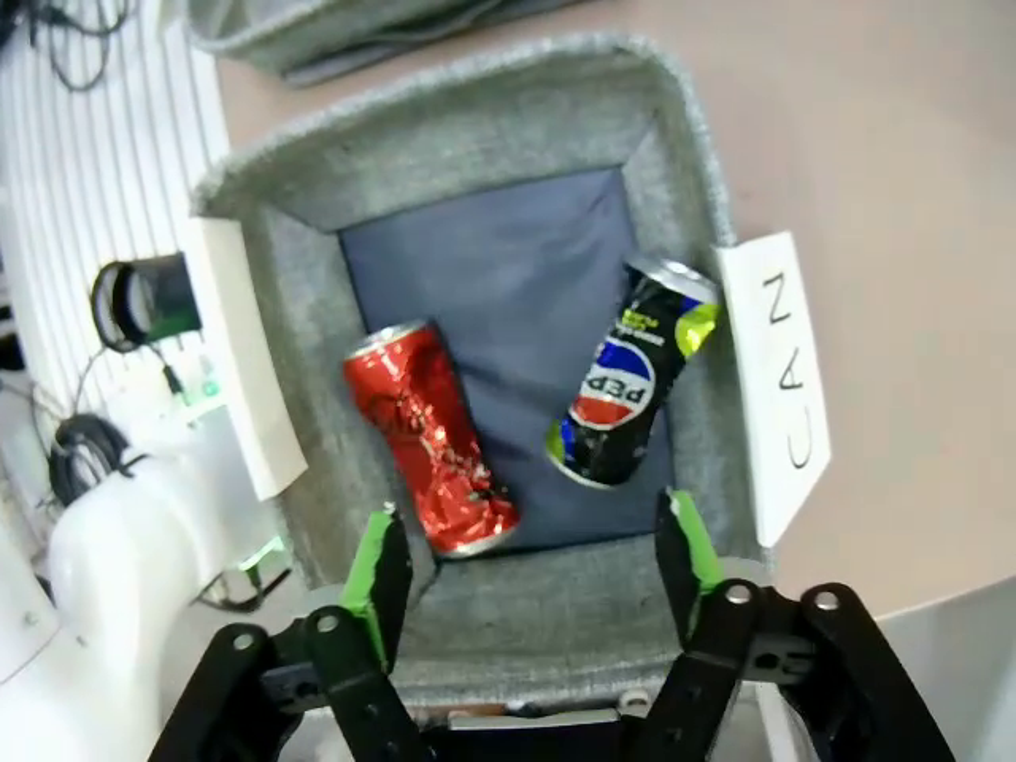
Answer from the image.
Input: If a laser pointer's dot moved from the red can located at column 400, row 373 to the dark can located at column 597, row 443 on a screen displaying this picture, would it travel right or left? Format: JSON
Output: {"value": "right"}
Input: If this photo were flipped top to bottom, would the dark can located at column 597, row 443 appear to the left or right of the red can located at column 400, row 373? Format: JSON
Output: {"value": "right"}
